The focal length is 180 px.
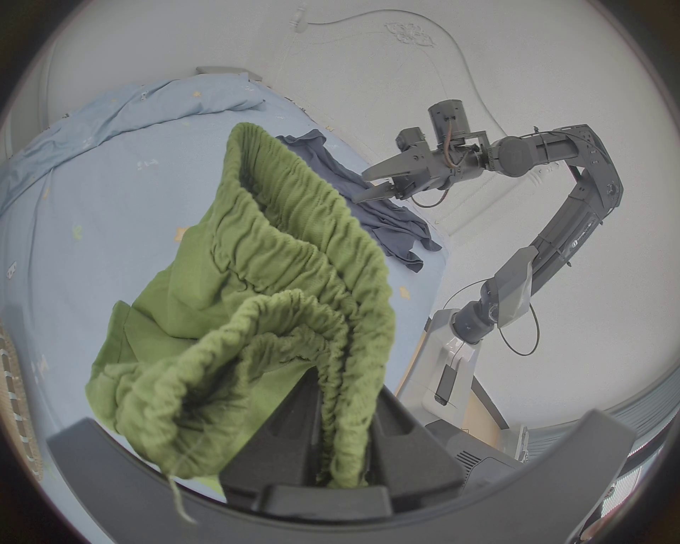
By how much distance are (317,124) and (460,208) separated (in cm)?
71.8

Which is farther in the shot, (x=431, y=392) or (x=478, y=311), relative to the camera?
(x=478, y=311)

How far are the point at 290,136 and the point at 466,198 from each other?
2.141 ft

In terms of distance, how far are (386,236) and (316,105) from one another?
2.665 feet

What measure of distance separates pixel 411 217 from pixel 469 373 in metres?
0.456

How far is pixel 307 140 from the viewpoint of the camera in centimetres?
50.3

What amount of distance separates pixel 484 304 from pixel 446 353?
0.441ft

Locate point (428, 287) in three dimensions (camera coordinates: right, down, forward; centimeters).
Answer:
(24.6, 4.3, 47.5)

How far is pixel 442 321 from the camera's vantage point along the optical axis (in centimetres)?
40.3

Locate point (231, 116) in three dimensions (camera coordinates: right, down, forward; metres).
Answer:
(-0.366, -0.527, 0.447)

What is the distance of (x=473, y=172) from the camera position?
23.1 cm

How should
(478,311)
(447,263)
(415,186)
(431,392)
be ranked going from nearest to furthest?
1. (415,186)
2. (431,392)
3. (478,311)
4. (447,263)

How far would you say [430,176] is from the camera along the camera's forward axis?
0.198m

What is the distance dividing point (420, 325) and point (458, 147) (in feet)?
1.171

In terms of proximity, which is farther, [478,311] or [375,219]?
[375,219]

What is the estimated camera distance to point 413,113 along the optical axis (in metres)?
0.524

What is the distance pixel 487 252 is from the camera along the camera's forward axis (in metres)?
0.604

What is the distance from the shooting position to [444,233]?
677 millimetres

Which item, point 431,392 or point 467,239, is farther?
point 467,239

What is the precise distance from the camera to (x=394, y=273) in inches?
16.96

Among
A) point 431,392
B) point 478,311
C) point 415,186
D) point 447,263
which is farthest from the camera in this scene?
point 447,263

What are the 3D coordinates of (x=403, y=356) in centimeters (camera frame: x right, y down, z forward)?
(12.7, 16.6, 33.1)

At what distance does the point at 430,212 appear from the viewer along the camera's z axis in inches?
27.03
